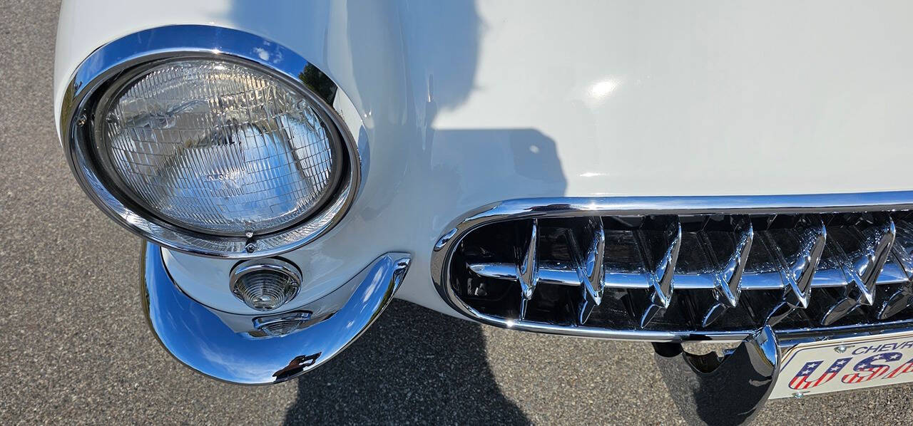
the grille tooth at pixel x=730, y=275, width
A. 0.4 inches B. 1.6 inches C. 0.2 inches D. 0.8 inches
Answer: B. 1.6 inches
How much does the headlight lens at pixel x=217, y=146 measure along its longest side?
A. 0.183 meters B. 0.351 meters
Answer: A. 0.183 meters
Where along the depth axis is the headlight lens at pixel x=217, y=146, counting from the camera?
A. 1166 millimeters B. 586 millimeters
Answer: B. 586 millimeters
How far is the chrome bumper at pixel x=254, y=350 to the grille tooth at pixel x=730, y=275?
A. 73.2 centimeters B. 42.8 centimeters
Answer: B. 42.8 centimeters
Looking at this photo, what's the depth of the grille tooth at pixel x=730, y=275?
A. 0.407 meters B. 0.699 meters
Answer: B. 0.699 meters
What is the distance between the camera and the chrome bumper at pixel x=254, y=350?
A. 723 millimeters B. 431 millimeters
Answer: A. 723 millimeters
